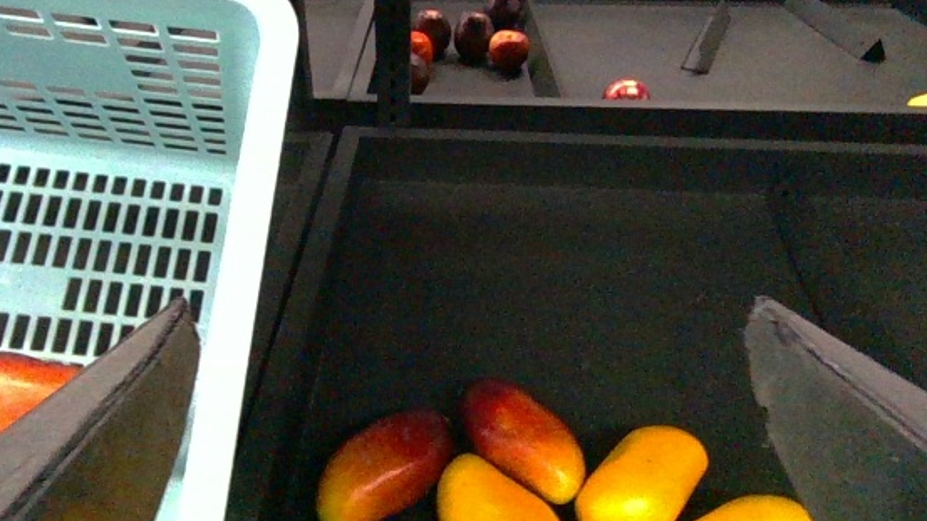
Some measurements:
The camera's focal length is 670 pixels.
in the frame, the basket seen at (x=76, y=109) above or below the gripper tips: above
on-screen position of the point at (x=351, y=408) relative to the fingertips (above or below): below
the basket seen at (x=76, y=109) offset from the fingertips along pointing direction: 299 millimetres
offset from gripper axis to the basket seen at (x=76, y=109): 211 millimetres to the left, 109 millimetres down
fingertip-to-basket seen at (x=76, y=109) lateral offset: 211 millimetres to the left
